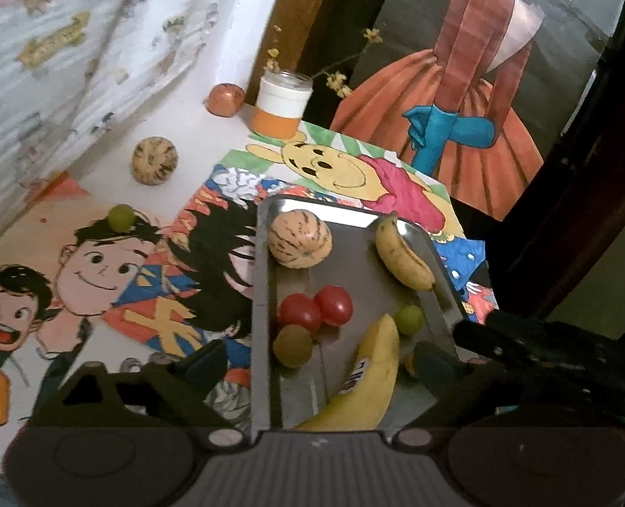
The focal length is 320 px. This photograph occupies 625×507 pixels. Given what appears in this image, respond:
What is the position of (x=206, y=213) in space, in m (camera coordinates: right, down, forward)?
(-0.106, -0.040, 0.310)

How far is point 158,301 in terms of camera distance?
8.35 inches

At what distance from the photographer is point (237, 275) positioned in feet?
0.868

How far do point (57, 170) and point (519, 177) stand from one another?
1.025 m

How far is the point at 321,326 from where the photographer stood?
0.253 m

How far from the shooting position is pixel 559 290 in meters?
0.706

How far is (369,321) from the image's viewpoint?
0.891 ft

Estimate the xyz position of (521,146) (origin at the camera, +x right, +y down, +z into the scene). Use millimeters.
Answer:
(582, -307, 733)

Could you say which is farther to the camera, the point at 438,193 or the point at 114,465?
the point at 438,193

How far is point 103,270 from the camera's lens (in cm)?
21.7

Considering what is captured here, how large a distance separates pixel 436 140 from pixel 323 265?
645 mm

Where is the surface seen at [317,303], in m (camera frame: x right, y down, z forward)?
(0.004, 0.038, 0.247)

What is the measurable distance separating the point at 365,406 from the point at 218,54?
59.8 centimetres

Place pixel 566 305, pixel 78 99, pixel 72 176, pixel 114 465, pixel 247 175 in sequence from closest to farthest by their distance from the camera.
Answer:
1. pixel 114 465
2. pixel 78 99
3. pixel 72 176
4. pixel 247 175
5. pixel 566 305

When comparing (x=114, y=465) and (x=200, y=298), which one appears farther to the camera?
(x=200, y=298)

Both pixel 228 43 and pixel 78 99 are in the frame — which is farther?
pixel 228 43

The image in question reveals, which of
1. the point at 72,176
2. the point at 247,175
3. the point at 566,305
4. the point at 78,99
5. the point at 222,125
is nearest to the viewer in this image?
the point at 78,99

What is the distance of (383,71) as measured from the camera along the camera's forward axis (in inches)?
27.13

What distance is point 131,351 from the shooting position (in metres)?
0.171

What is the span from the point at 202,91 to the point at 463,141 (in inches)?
25.77

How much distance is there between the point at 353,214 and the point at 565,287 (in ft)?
2.400

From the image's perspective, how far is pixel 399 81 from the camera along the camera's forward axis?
697 mm

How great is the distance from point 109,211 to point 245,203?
5.87 inches
